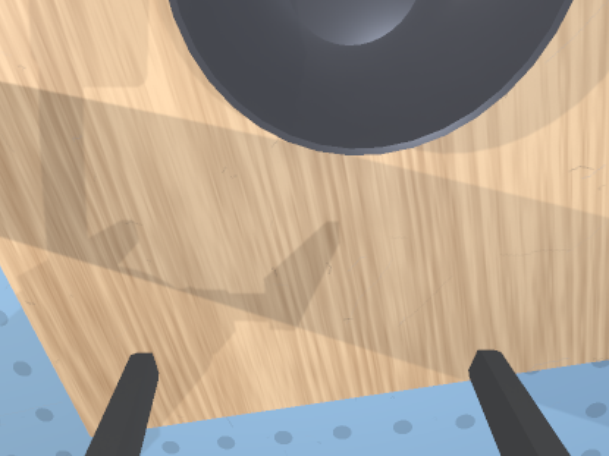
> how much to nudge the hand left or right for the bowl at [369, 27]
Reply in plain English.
For the bowl: 1.3 inches right.
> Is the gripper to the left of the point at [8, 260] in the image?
no
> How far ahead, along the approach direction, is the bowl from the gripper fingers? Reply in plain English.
5.2 inches or so.
